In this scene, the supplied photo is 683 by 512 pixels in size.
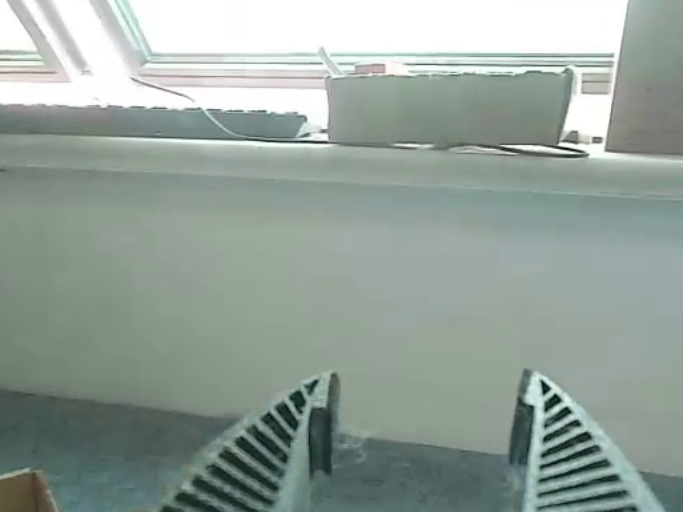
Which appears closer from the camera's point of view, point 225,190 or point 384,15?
point 225,190

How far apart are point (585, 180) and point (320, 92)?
0.63 meters

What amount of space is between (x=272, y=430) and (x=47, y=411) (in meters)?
0.60

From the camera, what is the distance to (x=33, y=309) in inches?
25.21

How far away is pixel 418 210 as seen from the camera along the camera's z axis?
495mm

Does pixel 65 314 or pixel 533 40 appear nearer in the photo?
pixel 65 314

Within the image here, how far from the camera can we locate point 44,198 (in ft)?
1.99

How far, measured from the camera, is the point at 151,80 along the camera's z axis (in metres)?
1.06

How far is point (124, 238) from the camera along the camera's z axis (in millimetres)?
589

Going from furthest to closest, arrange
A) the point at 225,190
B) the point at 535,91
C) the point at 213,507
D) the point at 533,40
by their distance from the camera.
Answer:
the point at 533,40 → the point at 225,190 → the point at 535,91 → the point at 213,507

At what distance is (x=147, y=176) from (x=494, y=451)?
401mm

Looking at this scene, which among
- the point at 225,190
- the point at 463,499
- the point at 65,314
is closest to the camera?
the point at 463,499

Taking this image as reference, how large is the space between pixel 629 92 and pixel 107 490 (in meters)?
0.52

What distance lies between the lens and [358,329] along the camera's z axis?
53.7 cm

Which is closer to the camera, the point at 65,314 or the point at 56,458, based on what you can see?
the point at 56,458

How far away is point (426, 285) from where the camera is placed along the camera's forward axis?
508 millimetres

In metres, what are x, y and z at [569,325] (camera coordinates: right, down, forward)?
(0.187, 0.057, 0.479)

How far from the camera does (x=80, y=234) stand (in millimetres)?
603

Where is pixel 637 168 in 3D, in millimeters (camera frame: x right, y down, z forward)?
(208, -62, 412)

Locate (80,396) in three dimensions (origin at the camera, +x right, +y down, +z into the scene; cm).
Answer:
(-27.1, 14.8, 64.8)

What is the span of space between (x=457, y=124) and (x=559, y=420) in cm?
35.2

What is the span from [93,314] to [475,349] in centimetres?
37.9

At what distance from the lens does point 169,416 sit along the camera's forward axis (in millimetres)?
602
